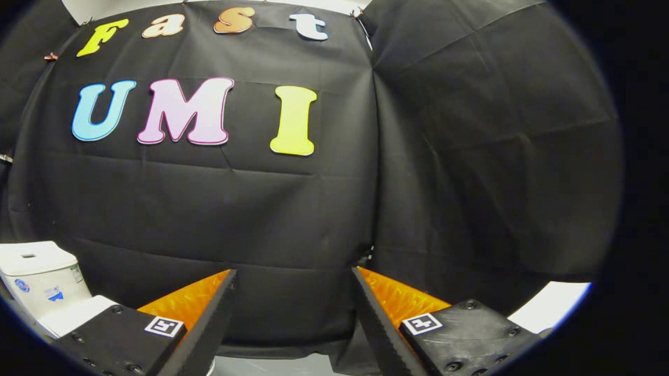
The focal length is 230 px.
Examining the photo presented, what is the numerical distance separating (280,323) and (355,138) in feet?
2.79

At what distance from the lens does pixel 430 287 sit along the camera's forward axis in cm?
56.2

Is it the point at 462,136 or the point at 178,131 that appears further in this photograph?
the point at 178,131

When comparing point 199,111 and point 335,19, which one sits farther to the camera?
point 335,19

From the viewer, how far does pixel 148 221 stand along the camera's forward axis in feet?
1.97

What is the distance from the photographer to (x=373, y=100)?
33.14 inches

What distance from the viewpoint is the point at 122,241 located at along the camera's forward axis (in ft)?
1.79

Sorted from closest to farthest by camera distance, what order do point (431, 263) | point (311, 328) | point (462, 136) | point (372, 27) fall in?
point (462, 136)
point (431, 263)
point (311, 328)
point (372, 27)

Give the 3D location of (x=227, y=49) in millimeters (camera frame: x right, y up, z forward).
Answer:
(-461, 732, 777)

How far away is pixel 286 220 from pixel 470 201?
0.57m

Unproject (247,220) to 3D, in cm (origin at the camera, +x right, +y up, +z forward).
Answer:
(-28.7, -12.7, 72.3)

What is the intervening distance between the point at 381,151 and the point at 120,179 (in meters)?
0.98

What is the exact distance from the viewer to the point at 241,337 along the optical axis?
65.7cm

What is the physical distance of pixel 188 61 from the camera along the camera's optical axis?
0.71 metres

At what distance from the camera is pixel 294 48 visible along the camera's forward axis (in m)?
0.84

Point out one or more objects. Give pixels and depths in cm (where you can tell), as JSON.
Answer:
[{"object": "black cloth wall", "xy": [262, 229], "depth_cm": 73.6}, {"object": "toilet", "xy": [40, 282]}]

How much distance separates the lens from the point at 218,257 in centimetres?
67.8

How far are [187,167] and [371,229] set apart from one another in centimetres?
71.2
